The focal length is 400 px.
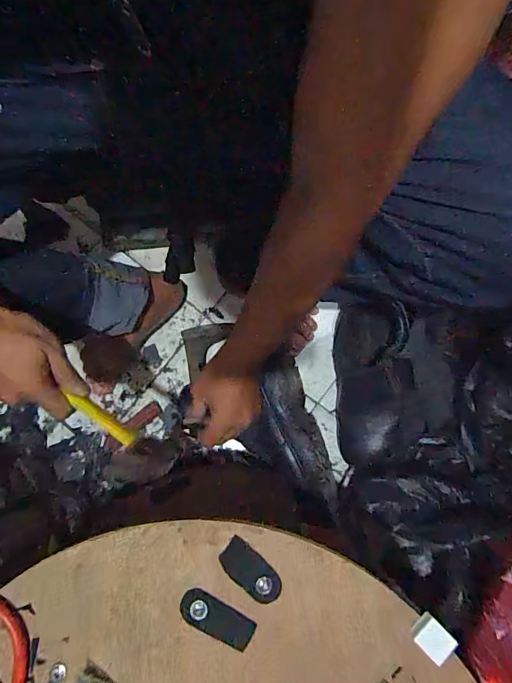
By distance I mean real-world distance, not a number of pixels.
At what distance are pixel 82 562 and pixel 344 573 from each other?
0.221m

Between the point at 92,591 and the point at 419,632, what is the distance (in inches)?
10.51

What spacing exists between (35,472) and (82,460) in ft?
0.242

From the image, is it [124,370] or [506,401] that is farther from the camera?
[124,370]

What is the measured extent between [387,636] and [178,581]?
0.577 ft

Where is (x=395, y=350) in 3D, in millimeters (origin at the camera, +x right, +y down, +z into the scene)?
(213, 14, 627)

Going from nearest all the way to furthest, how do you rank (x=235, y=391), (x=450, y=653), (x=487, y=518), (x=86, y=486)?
(x=450, y=653), (x=235, y=391), (x=487, y=518), (x=86, y=486)

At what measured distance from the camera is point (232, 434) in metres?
0.488

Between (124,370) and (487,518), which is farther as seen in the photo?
(124,370)

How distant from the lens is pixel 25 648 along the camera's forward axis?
32.9 centimetres

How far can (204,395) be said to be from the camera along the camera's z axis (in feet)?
1.607

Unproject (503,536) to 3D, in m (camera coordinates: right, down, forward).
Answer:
(0.323, 0.255, 0.548)

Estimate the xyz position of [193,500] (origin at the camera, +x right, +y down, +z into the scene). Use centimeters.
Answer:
(-10.1, 25.3, 64.6)

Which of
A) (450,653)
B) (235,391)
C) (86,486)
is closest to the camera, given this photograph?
(450,653)

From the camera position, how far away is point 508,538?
0.544 m

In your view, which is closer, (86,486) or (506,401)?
(506,401)

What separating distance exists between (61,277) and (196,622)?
39.7 centimetres

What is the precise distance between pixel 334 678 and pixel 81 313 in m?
0.467

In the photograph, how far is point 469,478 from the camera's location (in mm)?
585

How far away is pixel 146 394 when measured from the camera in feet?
2.268

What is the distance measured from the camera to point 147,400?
2.265 feet

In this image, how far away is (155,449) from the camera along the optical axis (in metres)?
0.671

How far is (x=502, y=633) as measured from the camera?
0.518 m
